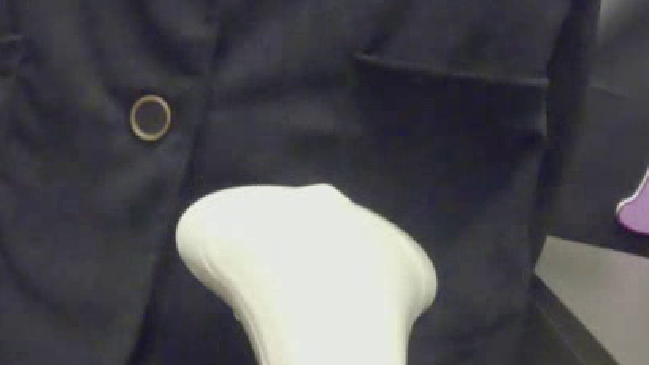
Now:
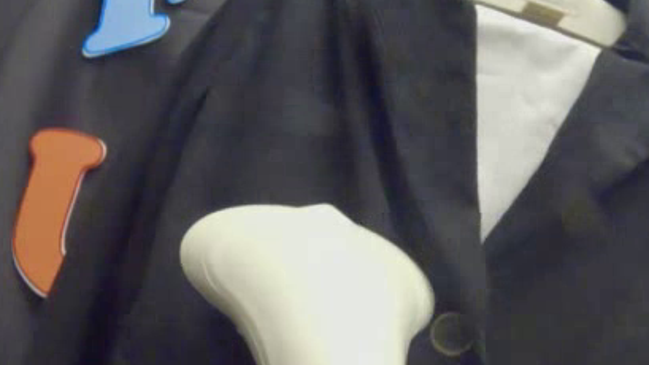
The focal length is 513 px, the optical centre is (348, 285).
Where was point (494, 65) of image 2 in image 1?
out of view
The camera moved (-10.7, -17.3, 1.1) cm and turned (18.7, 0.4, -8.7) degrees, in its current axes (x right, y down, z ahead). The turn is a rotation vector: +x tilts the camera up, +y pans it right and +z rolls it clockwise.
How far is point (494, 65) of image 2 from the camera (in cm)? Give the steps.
Same point in image 1: out of view, so can't triangulate
Depth ≈ 26.9 cm
